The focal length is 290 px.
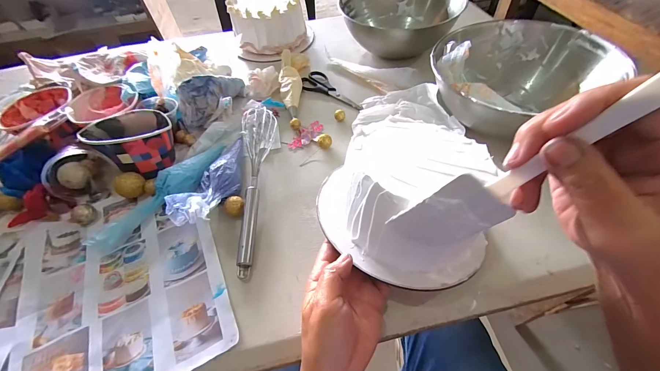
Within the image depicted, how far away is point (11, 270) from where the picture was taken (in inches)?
13.69

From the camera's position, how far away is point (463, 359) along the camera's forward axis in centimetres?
44.4

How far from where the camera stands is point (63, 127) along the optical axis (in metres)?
0.43

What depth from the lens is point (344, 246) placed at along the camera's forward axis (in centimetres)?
29.1

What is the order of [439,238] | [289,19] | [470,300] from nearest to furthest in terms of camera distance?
[439,238], [470,300], [289,19]

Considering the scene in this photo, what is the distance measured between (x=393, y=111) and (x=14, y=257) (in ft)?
1.85

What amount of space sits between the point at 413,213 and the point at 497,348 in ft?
3.19

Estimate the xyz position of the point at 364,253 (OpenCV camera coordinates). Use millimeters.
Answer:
(35, 68, 288)

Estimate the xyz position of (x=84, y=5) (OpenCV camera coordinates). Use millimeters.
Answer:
(-1457, -1070, 1697)

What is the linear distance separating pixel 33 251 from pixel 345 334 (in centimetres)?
40.9

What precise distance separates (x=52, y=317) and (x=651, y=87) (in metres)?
0.52

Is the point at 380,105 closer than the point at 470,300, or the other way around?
the point at 470,300

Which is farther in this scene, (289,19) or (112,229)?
(289,19)

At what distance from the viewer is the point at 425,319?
0.970ft

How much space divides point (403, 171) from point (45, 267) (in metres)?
0.44

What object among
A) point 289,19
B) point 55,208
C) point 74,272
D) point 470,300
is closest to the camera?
point 470,300

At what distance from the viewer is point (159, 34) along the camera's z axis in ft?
5.75

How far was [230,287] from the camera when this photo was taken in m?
0.32

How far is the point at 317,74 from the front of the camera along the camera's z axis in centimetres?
57.9

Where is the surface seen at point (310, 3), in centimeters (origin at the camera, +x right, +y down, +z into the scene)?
(-7.6, -72.5, 113.6)

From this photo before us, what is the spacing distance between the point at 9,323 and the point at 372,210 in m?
0.41

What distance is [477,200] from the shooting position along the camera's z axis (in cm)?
19.5

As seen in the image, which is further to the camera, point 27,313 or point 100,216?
point 100,216
